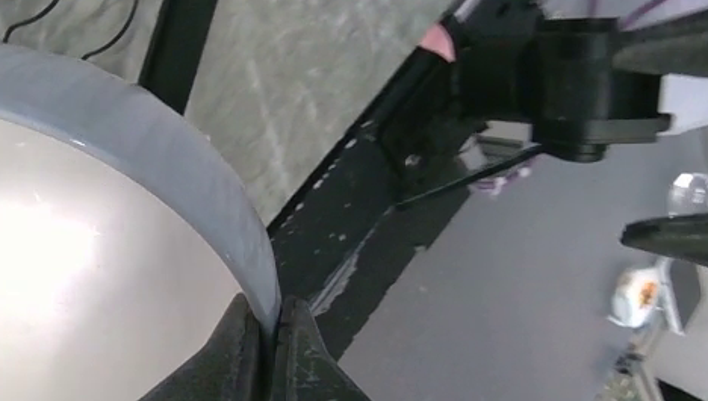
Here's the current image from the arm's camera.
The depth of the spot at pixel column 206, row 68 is 0.377 meters.
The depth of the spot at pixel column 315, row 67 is 0.429 meters.
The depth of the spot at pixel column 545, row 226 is 0.636 meters.
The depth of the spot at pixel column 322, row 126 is 0.442 meters.
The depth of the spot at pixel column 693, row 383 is 2.070 meters.
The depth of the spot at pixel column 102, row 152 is 0.101 meters.
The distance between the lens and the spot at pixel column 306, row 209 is 0.443 meters.
